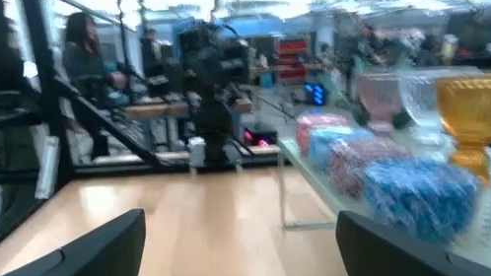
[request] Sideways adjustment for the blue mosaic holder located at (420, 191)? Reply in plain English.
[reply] Seen from the wrist camera, the blue mosaic holder located at (420, 191) is offset from the fingertips by 10.2 cm to the right.
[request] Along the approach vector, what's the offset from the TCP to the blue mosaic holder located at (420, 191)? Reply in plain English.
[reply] In the pointing direction, the distance still to close between the jaws and the blue mosaic holder located at (420, 191) is 6.4 cm.
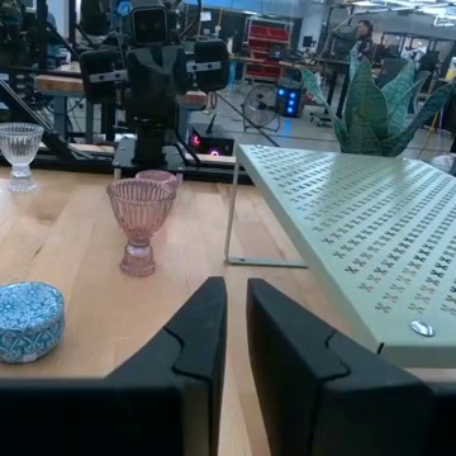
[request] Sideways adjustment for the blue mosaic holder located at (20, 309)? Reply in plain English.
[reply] Seen from the wrist camera, the blue mosaic holder located at (20, 309) is offset from the fingertips by 14.0 cm to the left.
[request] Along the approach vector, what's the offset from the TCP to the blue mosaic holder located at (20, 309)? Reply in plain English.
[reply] In the pointing direction, the distance still to close between the jaws and the blue mosaic holder located at (20, 309) is 15.6 cm.
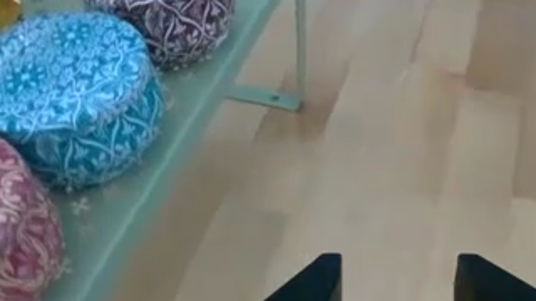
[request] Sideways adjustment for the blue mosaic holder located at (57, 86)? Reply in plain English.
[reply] Seen from the wrist camera, the blue mosaic holder located at (57, 86) is offset from the fingertips by 10.5 cm to the left.
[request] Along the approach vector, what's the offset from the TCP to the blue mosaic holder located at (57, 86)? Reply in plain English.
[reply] In the pointing direction, the distance still to close between the jaws and the blue mosaic holder located at (57, 86) is 7.9 cm.
